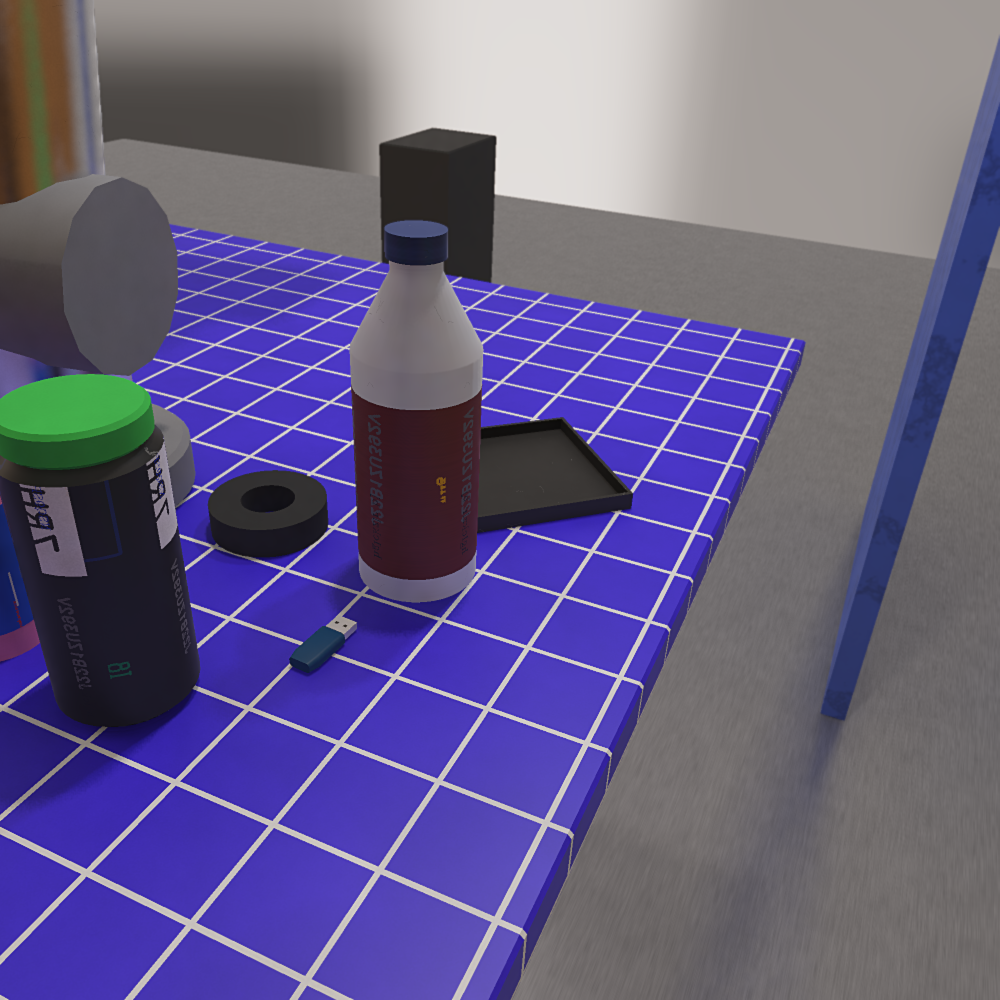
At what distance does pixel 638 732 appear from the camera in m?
1.716

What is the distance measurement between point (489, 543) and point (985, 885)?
1.312 metres

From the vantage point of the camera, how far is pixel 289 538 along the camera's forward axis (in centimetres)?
54.2

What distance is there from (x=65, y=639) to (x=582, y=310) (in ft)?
2.121

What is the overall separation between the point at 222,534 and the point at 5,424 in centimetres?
19.9

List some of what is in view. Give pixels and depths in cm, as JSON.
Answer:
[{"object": "plug", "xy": [322, 644], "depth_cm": 46.8}, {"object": "jar", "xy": [98, 546], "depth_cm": 37.0}]

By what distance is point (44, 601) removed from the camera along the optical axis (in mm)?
384

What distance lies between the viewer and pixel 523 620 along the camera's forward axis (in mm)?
503

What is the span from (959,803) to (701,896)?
518 mm

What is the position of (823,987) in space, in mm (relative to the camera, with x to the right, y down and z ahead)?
(451, 680, 1308)

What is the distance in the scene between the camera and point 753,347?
2.827 feet

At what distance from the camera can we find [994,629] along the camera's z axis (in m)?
2.025

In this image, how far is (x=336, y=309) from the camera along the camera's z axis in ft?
2.959

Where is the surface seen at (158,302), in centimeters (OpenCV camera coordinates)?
(-19.9, -11.5, 54.7)

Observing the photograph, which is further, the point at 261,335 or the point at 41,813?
the point at 261,335

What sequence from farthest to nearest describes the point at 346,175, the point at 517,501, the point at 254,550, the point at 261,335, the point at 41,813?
the point at 346,175 > the point at 261,335 > the point at 517,501 > the point at 254,550 > the point at 41,813

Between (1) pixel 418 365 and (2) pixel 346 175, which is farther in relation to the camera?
(2) pixel 346 175

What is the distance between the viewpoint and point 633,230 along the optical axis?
185.66 inches
